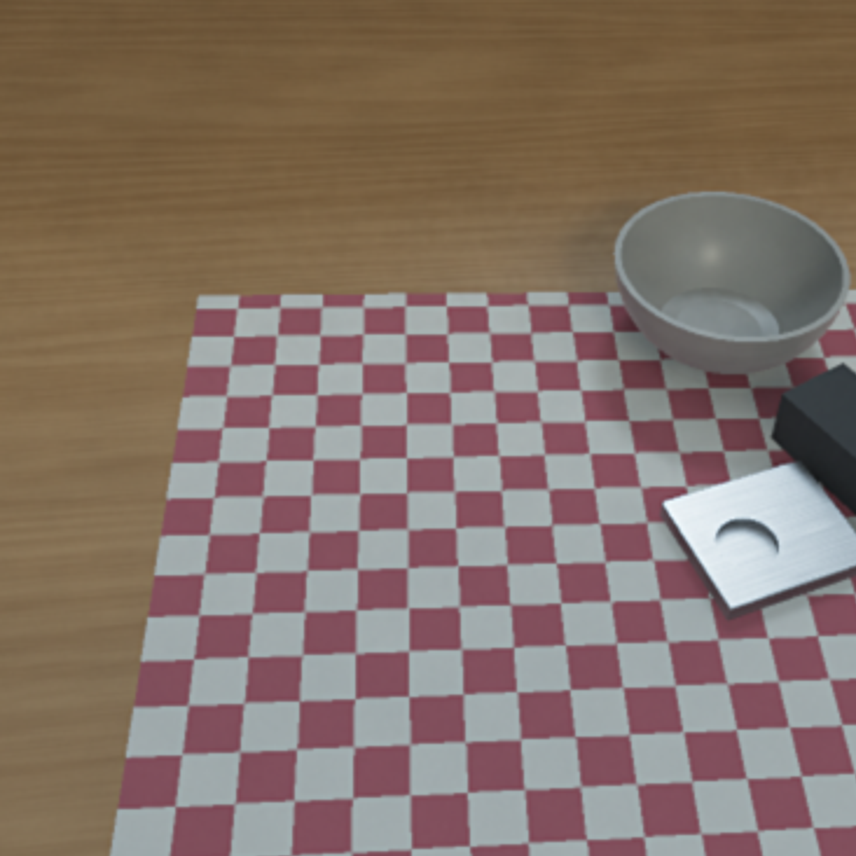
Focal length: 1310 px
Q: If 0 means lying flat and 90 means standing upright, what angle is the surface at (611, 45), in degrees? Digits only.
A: 0
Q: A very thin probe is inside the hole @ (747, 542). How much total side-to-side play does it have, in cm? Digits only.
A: 2.7
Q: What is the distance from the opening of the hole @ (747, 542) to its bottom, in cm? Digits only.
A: 0.5
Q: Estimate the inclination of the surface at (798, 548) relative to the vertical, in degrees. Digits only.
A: 90
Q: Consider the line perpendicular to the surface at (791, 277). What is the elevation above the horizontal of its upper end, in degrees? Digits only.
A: 34
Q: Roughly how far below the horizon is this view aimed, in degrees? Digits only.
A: 46
